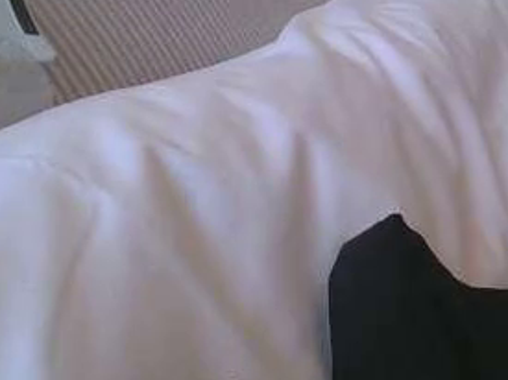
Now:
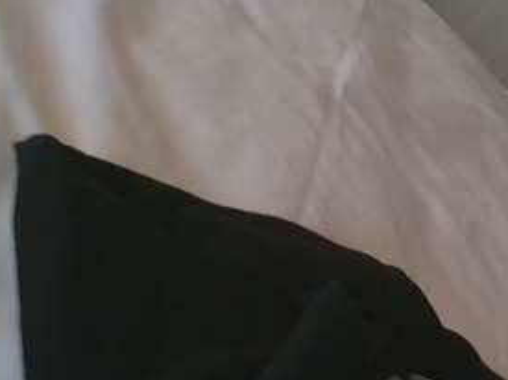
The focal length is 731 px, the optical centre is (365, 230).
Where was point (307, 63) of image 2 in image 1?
out of view
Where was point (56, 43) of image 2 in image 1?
out of view
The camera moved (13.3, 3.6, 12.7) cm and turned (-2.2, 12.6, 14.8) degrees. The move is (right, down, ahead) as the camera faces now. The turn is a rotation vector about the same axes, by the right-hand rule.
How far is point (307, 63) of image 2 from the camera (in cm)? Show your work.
Match in image 1: out of view, so can't triangulate
Estimated depth ≈ 61.9 cm
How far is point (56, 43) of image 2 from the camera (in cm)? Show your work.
Match in image 1: out of view, so can't triangulate
Estimated depth ≈ 35.9 cm
